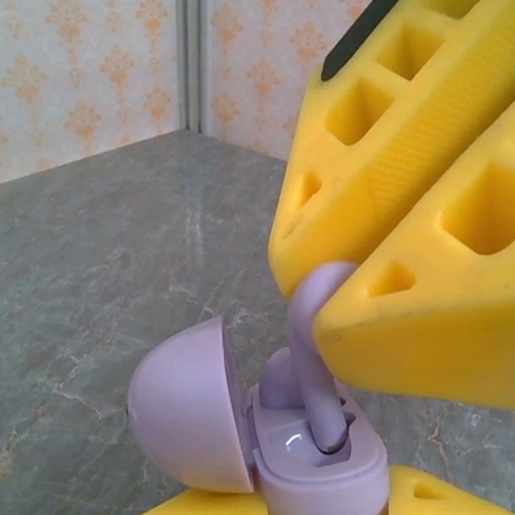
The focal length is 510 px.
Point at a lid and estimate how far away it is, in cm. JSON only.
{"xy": [185, 397], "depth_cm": 6.9}
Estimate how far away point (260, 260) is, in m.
0.53
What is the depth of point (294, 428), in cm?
7.8
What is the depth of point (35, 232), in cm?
51.8
